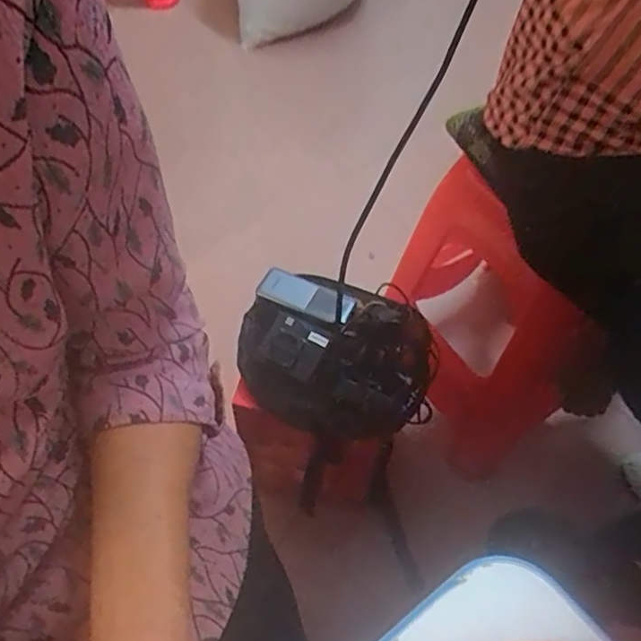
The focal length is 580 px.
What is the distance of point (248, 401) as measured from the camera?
755mm

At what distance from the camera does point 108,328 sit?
35.0 cm

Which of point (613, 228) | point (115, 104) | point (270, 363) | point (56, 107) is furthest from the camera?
point (270, 363)

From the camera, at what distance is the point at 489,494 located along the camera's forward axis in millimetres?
1105

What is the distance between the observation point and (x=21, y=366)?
10.94 inches

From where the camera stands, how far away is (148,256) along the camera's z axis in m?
0.321

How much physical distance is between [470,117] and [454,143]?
0.154 feet

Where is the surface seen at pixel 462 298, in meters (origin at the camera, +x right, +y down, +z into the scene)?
(0.315, -0.046, 1.329)

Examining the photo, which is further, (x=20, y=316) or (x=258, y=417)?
(x=258, y=417)

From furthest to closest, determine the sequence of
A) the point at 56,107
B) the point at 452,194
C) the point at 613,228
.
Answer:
the point at 452,194, the point at 613,228, the point at 56,107

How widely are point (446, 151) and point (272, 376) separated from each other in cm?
38.8

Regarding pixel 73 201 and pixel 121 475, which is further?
pixel 121 475

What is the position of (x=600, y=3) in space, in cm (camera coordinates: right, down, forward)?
(25.8, -29.2, 57.1)

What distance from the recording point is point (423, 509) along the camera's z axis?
1182 mm

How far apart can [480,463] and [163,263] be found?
88.9 cm

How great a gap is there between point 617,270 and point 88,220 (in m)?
0.642

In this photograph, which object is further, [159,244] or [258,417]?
[258,417]

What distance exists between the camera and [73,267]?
0.287 m

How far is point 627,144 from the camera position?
0.595 m

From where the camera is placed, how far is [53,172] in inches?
9.56

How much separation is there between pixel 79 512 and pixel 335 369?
408 millimetres

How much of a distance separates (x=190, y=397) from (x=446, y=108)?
2.015ft

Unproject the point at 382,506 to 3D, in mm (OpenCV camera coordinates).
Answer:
(108, 327, 1018)
